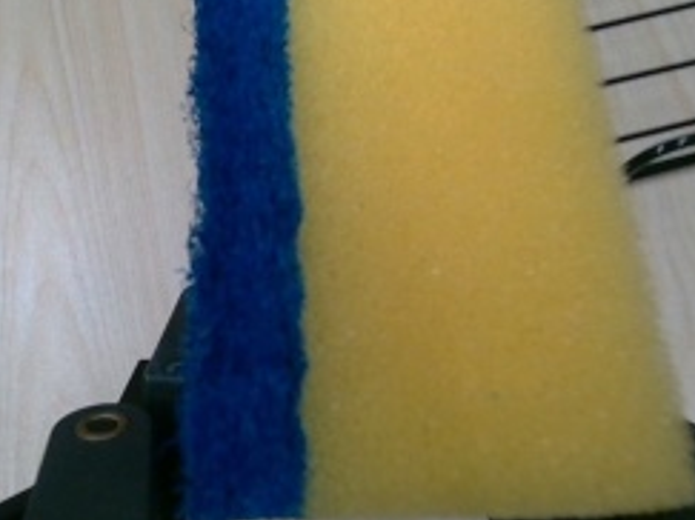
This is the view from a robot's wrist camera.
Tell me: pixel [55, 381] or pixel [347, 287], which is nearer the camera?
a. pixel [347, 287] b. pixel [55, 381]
a.
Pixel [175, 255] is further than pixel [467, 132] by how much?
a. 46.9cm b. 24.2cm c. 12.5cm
c.
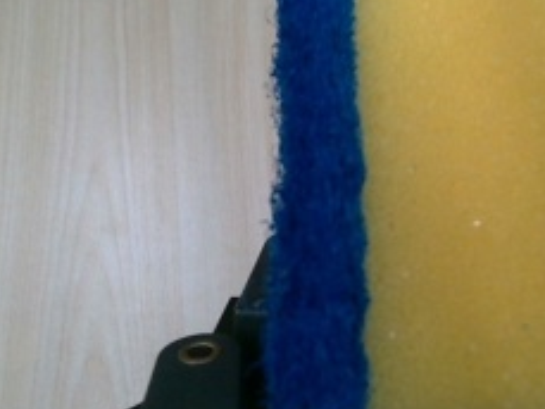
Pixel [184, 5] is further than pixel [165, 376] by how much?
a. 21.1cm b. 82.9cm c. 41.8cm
a.
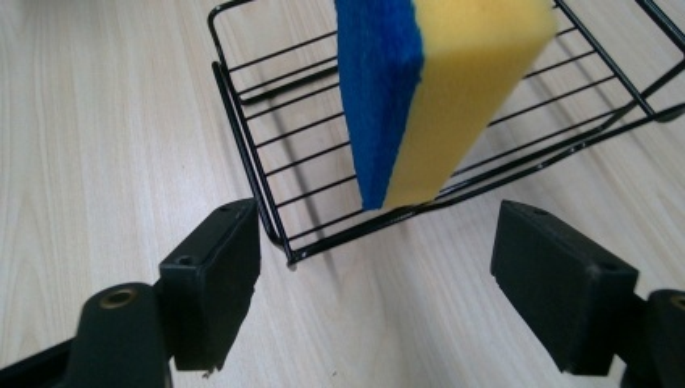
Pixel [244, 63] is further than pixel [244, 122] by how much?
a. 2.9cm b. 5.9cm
b.
